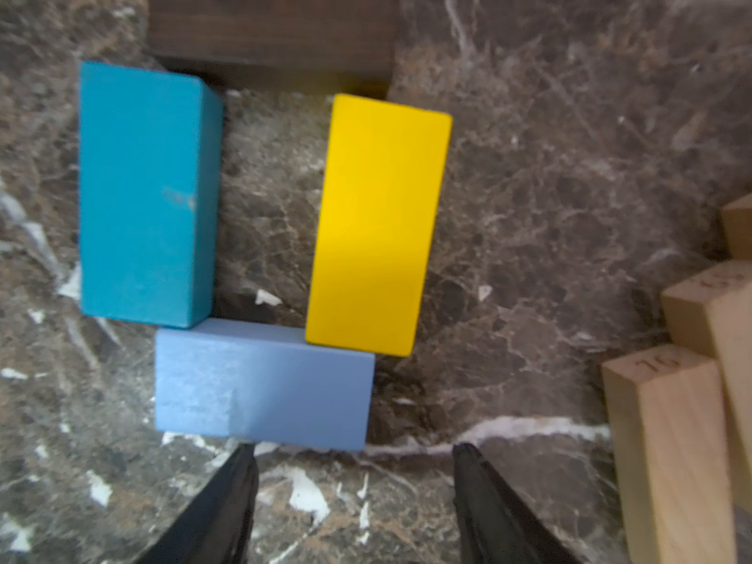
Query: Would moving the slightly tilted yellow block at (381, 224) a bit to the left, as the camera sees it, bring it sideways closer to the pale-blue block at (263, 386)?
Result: yes
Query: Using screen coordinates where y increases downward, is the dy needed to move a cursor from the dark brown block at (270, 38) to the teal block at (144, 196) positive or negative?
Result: positive
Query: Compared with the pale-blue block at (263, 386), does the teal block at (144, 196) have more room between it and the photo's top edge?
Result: no
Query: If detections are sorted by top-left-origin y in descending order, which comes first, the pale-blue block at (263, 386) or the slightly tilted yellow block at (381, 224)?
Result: the pale-blue block
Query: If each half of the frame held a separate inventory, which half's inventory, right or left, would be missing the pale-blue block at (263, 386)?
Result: right
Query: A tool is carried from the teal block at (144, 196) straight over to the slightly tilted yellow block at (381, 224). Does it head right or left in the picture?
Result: right
